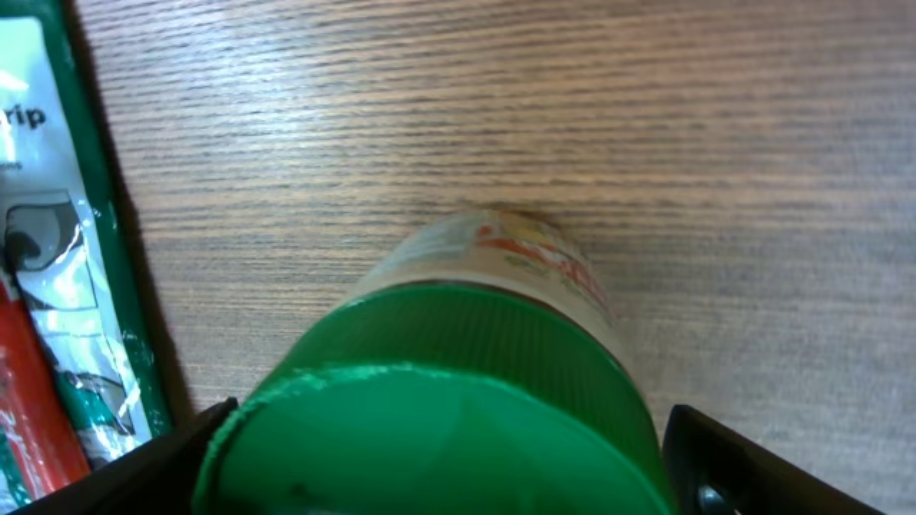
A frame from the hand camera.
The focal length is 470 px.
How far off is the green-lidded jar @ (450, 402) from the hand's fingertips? 47 millimeters in a straight line.
